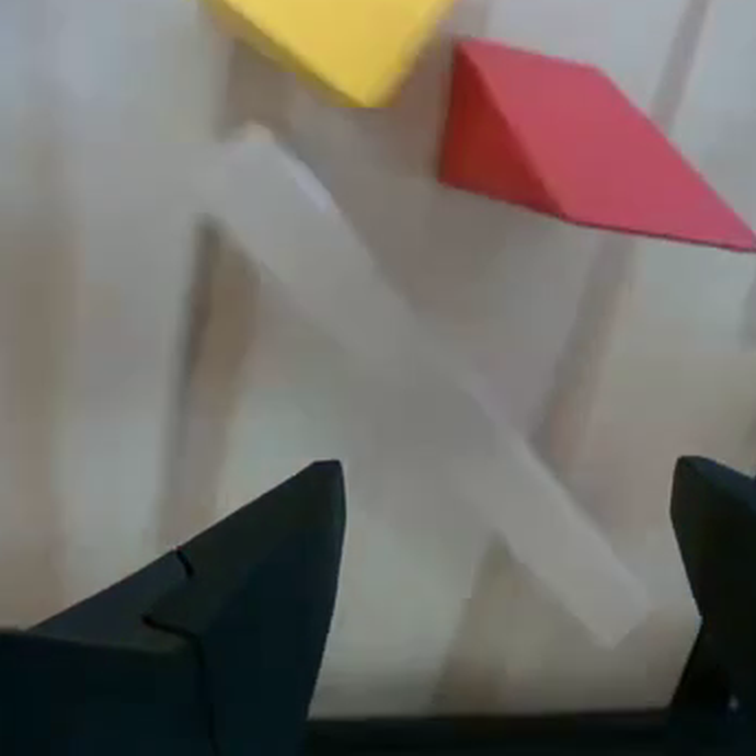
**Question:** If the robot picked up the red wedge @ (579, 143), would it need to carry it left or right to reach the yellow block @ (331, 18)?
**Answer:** left

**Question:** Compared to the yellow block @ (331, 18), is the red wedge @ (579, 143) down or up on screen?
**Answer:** down

